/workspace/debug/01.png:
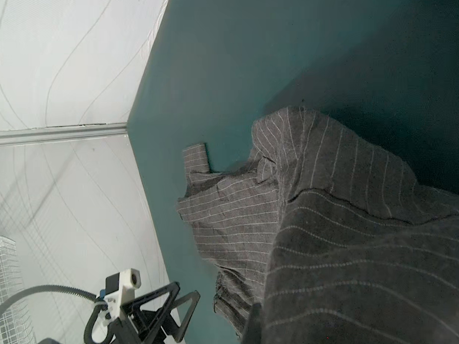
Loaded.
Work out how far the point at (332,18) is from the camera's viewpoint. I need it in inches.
8.9 in
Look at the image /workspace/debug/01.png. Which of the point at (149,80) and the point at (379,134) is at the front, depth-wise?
the point at (379,134)
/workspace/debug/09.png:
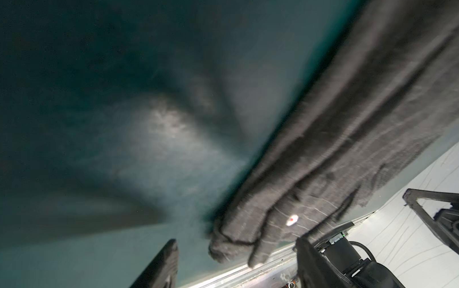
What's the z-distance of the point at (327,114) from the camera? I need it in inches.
3.6 in
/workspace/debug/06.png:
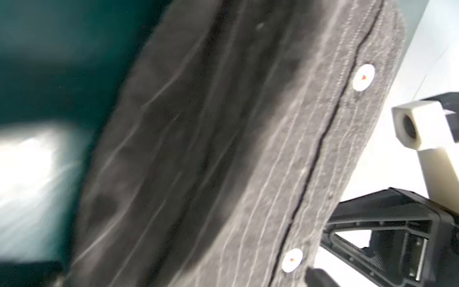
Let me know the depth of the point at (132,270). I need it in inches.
3.5 in
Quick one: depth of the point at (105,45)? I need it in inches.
2.7 in
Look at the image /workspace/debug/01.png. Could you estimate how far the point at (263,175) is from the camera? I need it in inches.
12.7 in
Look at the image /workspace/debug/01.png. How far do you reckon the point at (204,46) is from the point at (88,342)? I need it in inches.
18.4 in
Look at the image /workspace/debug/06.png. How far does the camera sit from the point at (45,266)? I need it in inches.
3.2 in
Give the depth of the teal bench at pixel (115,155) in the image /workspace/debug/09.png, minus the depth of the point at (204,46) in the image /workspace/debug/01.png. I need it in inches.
-14.0 in
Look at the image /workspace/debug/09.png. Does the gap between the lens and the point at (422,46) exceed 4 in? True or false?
false
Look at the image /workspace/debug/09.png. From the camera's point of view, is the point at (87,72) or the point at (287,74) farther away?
the point at (287,74)
